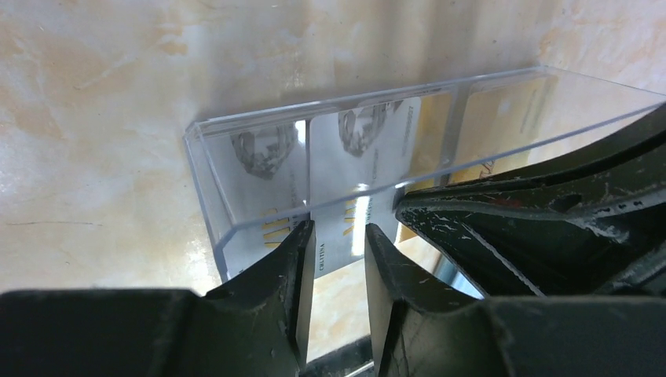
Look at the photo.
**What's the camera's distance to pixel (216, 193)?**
12.6 centimetres

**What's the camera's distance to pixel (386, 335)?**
7.7 centimetres

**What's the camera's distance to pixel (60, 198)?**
10.9 centimetres

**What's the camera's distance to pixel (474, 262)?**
15.3 centimetres

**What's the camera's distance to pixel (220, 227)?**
13.4 centimetres

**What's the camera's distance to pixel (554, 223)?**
11.7 centimetres

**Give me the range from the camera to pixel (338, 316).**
22.6 centimetres

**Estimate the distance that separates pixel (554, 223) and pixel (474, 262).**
4.4 centimetres

